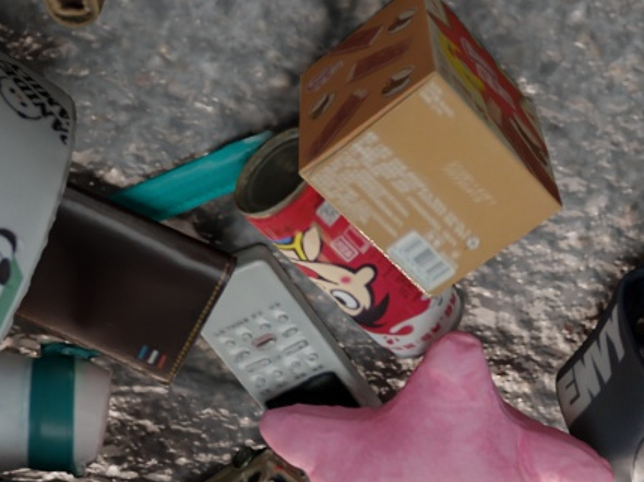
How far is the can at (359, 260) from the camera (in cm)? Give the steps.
Edges: (251, 155), (437, 339)
True size: about 13.2 cm
Apparent size = sqrt((437 - 251)^2 + (339 - 155)^2) = 262 px
Focal length: about 1380 px
Distance = focal length * true size / apparent size = 1380 * 13.2 / 262 = 69.5 cm
